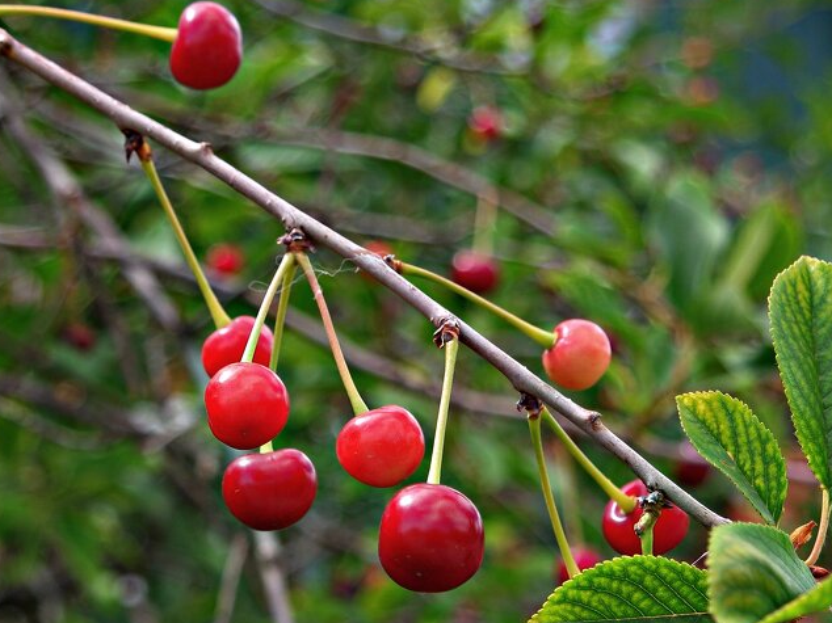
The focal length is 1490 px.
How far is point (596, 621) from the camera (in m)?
0.21
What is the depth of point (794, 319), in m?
0.23
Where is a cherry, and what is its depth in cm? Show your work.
Location: (431, 538)
Endpoints: (424, 483), (437, 592)
Apparent span = sqrt((437 - 424)^2 + (592 - 483)^2) = 110 px
Real span: about 1.6 cm
Depth = focal length * real span / apparent span = 1490 * 1.6 / 110 = 21.7 cm
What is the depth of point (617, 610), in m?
0.21
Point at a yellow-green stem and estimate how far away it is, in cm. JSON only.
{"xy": [79, 19], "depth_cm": 24.9}
